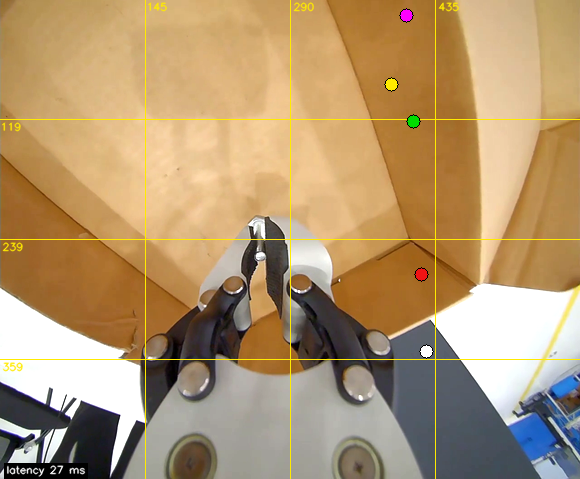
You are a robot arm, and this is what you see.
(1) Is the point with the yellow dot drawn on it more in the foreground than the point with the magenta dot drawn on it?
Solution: No
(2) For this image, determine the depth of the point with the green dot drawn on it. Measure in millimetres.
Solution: 108
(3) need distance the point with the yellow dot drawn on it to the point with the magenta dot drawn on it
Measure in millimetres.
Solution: 31
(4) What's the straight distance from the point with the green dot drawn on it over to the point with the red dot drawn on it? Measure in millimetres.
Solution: 117
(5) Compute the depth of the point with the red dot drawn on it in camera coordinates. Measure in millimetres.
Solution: 168
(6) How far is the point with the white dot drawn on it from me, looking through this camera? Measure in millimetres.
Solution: 718
